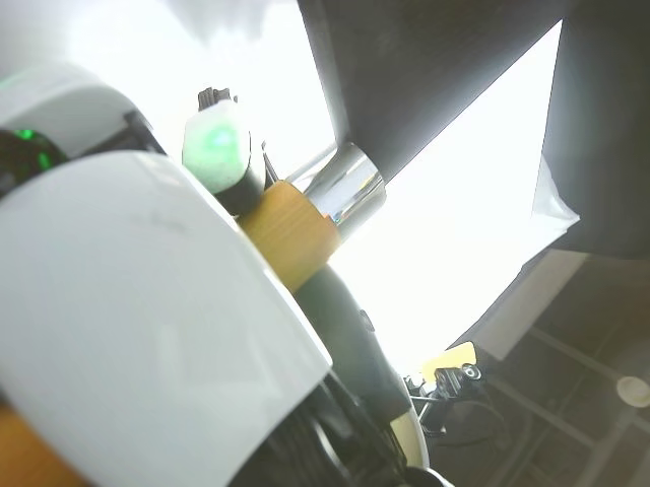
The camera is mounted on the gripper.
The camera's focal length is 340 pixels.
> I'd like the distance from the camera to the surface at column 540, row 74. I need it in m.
0.425 m
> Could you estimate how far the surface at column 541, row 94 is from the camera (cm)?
45.0 cm
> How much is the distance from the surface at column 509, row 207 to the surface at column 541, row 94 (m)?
0.188 m
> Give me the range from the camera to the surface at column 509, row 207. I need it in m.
0.585 m
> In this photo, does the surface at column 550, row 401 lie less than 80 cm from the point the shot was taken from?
no
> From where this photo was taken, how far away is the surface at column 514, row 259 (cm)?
72.1 cm
